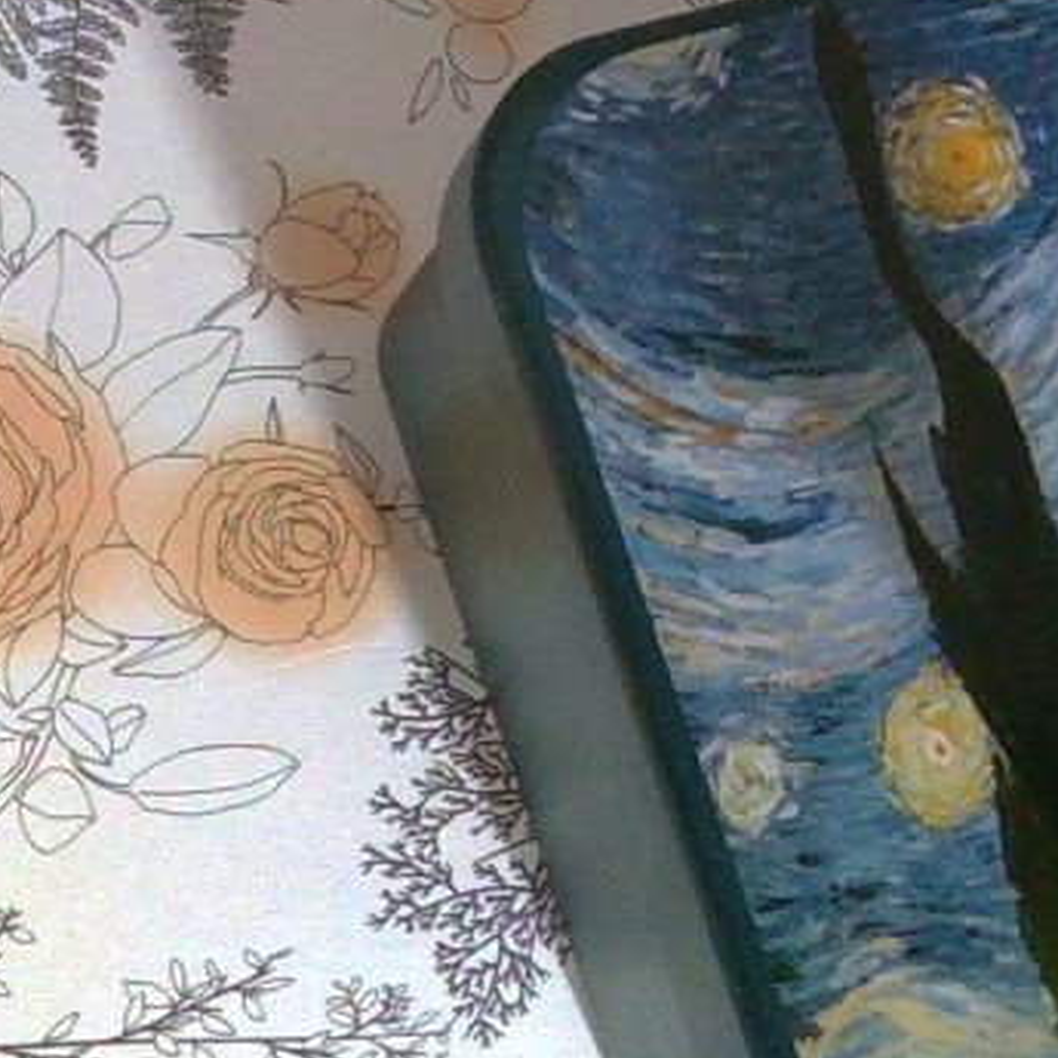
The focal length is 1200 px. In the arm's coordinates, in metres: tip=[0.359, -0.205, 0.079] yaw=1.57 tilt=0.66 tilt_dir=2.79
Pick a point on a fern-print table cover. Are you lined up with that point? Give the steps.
Fern-print table cover: at (4, 44)
Where the gripper would land, going straight down: (378, 741)
Gap right in the image ≈ -0.049 m
Gap up in the image ≈ 0.090 m
Image right, in the arm's axes = (cos(yaw), sin(yaw)) = (cos(1.57), sin(1.57)) = (0.001, 1.000)
Image up, in the arm's axes = (-sin(yaw), cos(yaw)) = (-1.000, 0.001)
Move = gap right × image right + gap up × image up = -0.049 × (0.001, 1.000) + 0.090 × (-1.000, 0.001) = (-0.090, -0.049) m
Goal = tip + move = (0.359, -0.205) + (-0.090, -0.049) = (0.269, -0.254) m
Length of the move = √((-0.090)² + (-0.049)²) = 0.102 m
Lined up (within 0.02 m)? 0.102 ≥ 0.02, so no
